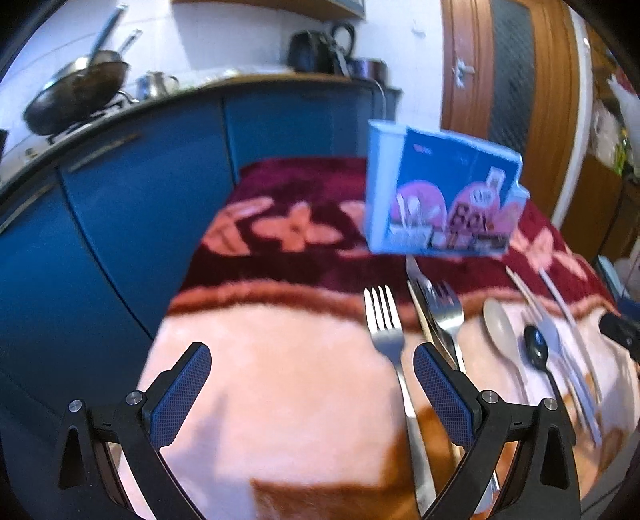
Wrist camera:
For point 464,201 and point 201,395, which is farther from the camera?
point 464,201
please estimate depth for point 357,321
0.176 m
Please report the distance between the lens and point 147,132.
0.330 m
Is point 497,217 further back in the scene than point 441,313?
yes
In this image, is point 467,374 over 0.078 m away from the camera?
yes
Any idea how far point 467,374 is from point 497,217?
0.162 m
